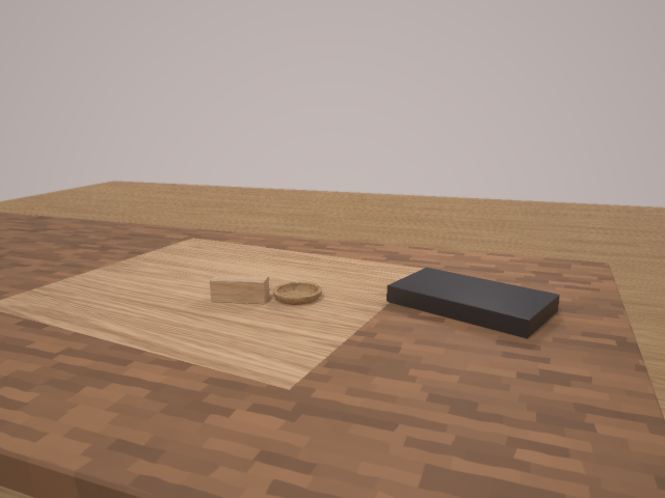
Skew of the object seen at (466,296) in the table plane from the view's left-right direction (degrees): 40°
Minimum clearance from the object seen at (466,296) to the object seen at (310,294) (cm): 7 centimetres
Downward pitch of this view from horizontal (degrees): 15°
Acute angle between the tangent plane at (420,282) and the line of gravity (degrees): 90°
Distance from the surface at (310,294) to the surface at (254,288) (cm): 6 centimetres
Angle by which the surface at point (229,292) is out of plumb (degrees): 0°
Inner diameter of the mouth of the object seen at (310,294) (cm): 5 centimetres
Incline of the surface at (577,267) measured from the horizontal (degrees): 0°
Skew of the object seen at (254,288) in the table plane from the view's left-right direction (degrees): 8°
